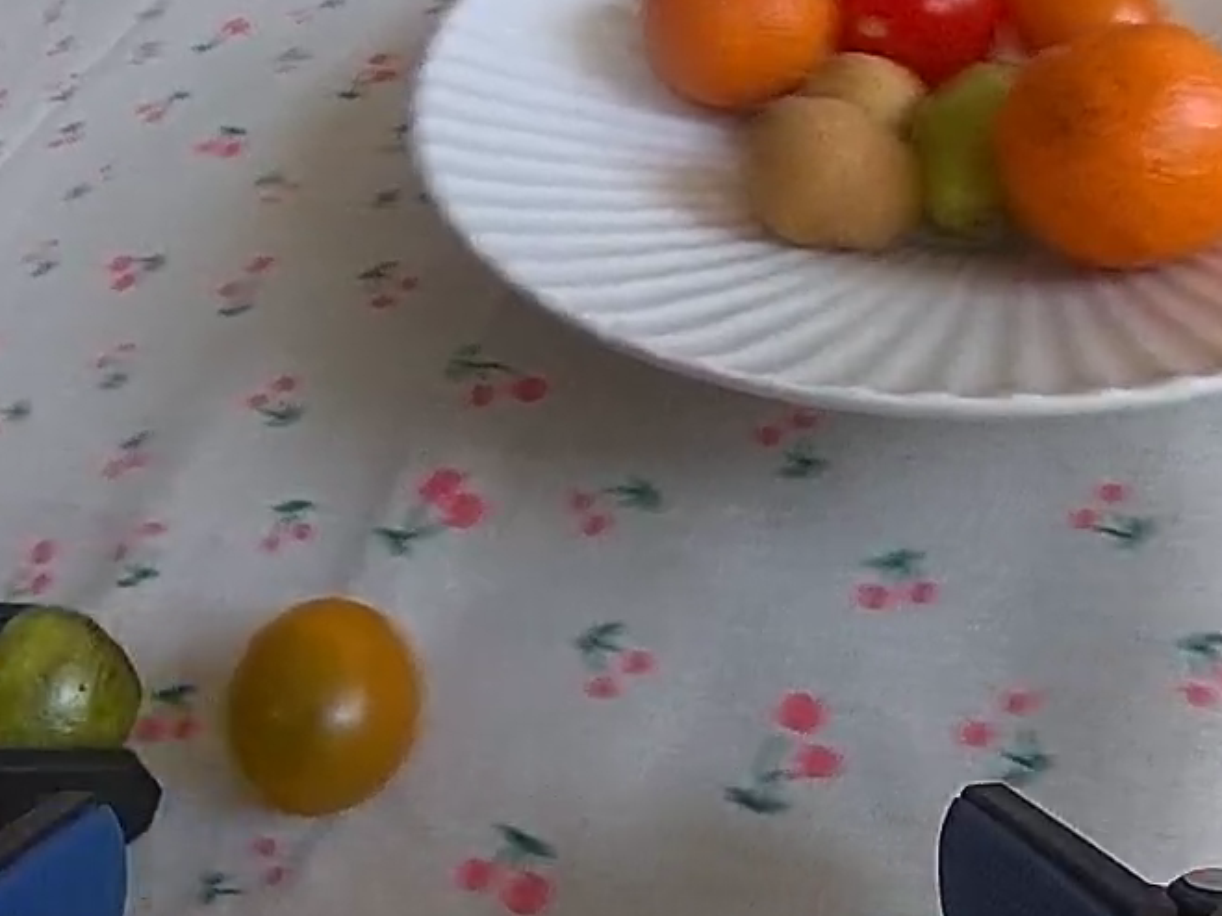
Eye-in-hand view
> If the picture were rotated 90 degrees to the right, would the yellow-orange tomato near column 327, row 694 sit below or above the large orange near column 1130, row 141?
Above
> With a horizontal ruler's zero at the left edge of the photo, which has the smaller reading, the large orange near column 1130, row 141 or the yellow-orange tomato near column 327, row 694?
The yellow-orange tomato
> Compared with the yellow-orange tomato near column 327, row 694, does the large orange near column 1130, row 141 have more room between it and the photo's bottom edge?
Yes
